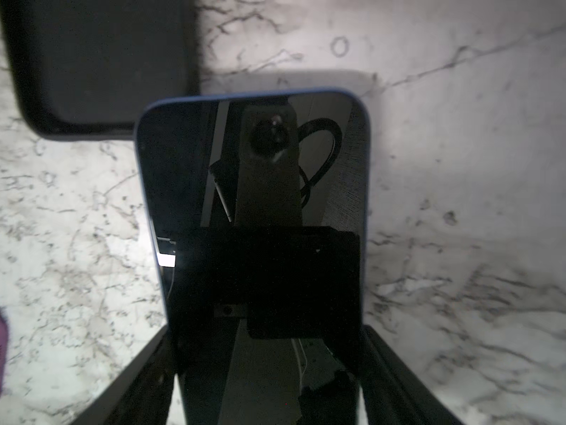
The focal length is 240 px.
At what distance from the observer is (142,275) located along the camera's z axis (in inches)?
4.21

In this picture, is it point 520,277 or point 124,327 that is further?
point 124,327

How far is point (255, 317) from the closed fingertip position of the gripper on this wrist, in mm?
17

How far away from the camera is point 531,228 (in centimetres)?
8.3

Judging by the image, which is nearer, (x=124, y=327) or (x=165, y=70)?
(x=165, y=70)

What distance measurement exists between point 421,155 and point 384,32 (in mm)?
38

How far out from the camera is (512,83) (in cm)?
7.4

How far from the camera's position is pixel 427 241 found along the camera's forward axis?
8.8 cm

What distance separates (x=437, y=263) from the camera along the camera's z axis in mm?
90

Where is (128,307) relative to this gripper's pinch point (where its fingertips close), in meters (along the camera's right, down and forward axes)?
(-0.068, -0.004, 0.017)

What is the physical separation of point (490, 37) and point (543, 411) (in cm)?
12.7

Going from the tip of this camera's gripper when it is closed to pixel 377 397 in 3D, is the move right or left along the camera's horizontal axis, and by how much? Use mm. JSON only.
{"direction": "right", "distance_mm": 38}

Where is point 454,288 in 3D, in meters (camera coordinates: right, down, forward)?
(0.062, 0.026, 0.091)

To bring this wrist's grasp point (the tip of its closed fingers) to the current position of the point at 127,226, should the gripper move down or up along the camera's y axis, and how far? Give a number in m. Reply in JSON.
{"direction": "up", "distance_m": 0.041}

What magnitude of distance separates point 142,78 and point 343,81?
0.07m

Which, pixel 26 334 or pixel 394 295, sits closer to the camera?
pixel 394 295

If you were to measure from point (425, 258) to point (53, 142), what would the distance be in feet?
0.52

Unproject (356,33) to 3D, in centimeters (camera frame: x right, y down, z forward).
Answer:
(2.3, -5.4, 7.6)

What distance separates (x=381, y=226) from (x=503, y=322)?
0.06 metres

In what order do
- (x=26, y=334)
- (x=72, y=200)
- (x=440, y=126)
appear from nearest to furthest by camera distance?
(x=440, y=126), (x=72, y=200), (x=26, y=334)

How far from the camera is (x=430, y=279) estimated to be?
0.300 feet

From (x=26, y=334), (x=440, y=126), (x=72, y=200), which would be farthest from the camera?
(x=26, y=334)

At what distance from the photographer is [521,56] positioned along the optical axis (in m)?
0.07

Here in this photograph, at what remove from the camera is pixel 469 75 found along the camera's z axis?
0.246 ft

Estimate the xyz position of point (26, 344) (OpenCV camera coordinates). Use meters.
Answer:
(-0.145, 0.070, 0.128)

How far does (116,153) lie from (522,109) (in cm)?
14.4

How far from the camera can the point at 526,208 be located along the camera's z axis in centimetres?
8.2
